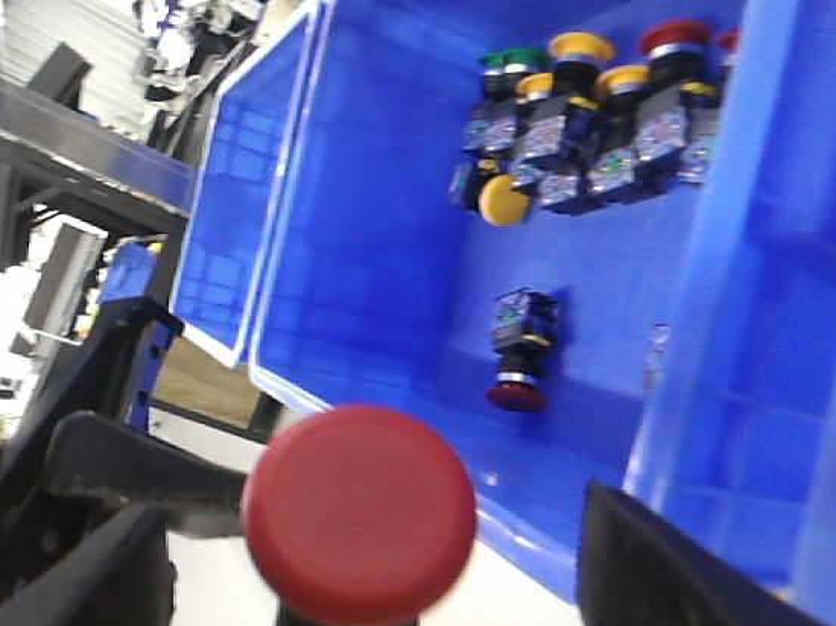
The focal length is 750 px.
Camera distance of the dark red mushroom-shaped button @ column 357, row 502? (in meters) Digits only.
0.117

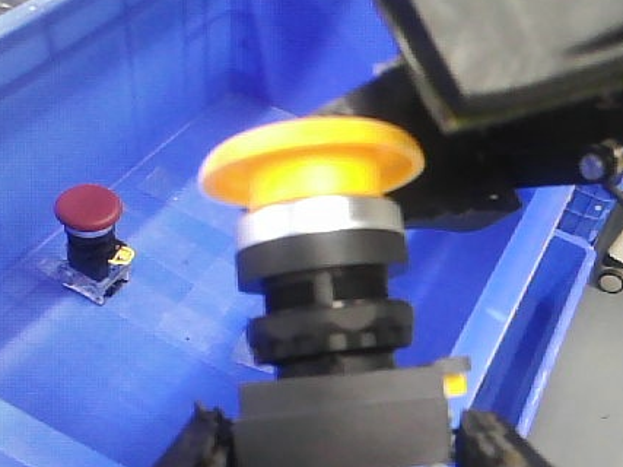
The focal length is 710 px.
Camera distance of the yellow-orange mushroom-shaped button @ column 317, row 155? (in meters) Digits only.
0.108

